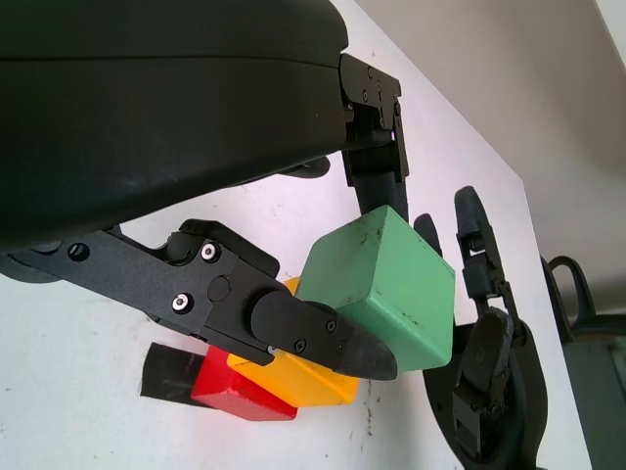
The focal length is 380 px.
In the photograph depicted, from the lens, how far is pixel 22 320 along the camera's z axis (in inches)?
6.97

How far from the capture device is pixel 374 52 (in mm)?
557

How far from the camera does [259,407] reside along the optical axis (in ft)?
0.65

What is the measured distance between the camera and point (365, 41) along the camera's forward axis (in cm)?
55.0

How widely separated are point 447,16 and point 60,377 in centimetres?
63.8

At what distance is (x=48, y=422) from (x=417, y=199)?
0.44m

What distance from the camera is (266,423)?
24.8 centimetres

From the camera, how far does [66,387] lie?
180 millimetres

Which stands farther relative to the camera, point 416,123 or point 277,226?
point 416,123

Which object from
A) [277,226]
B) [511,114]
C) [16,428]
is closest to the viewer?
[16,428]

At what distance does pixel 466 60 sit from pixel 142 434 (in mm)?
681

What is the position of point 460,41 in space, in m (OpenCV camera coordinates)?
(0.235, -0.303, 0.606)

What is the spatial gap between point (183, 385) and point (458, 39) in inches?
24.69

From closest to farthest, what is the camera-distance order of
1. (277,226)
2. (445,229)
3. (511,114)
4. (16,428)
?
(16,428), (277,226), (445,229), (511,114)

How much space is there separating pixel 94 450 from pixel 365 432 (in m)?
0.20

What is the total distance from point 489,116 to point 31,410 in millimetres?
800

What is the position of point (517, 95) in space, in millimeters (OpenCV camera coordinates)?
(370, -246, 686)

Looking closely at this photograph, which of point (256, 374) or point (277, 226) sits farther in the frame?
point (277, 226)

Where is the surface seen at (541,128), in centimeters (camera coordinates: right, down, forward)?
(45.0, -20.3, 74.8)

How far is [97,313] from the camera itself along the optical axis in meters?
0.20

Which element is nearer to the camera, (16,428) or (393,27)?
(16,428)

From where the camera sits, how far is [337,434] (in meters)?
0.29

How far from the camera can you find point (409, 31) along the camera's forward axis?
0.60m
